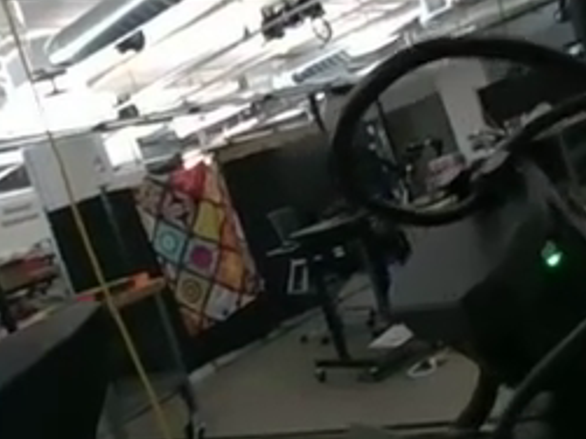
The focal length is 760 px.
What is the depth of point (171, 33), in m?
5.312
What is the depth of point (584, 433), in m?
0.266
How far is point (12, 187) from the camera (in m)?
5.091
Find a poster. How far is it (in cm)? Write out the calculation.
Position in the image: (190, 218)
Endpoints: (173, 174), (227, 315)
Span in the image = sqrt((227 - 173)^2 + (315 - 174)^2) = 151 px
Actual span ≈ 116.2 cm
Depth = focal length * actual span / span in the image = 760 * 116.2 / 151 = 584.8 cm
